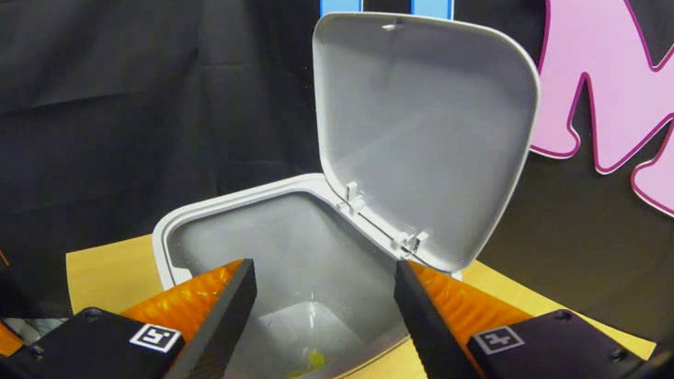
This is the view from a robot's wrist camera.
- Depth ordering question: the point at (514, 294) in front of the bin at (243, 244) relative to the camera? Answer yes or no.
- no
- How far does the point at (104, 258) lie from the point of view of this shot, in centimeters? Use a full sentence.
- The point at (104, 258) appears at a camera distance of 47.3 cm.
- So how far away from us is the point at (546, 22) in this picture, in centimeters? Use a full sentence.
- The point at (546, 22) is at a depth of 23.4 cm.
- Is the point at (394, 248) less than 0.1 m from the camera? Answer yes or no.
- no
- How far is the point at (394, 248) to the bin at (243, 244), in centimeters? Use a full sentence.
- The point at (394, 248) and the bin at (243, 244) sit about 17.2 cm from each other.
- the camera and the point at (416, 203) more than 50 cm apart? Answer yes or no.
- no
